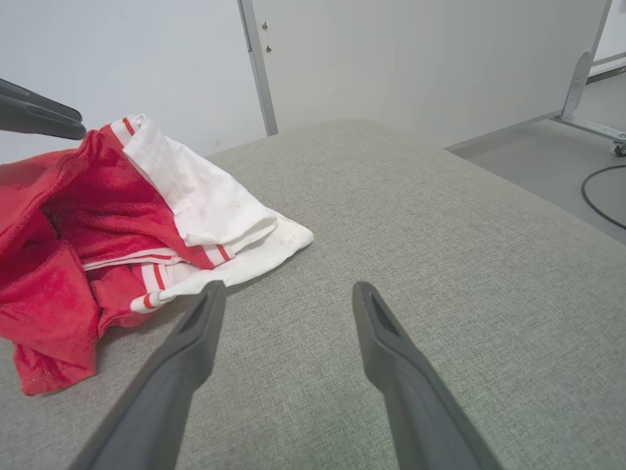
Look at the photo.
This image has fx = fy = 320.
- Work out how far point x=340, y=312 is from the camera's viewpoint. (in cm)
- 21.4 centimetres
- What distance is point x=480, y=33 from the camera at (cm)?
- 86.7 centimetres
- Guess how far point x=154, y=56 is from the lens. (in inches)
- 20.9 inches
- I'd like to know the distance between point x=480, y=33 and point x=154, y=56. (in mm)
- 787 millimetres
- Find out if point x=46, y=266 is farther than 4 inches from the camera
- yes
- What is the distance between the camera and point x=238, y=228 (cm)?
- 23.5 centimetres
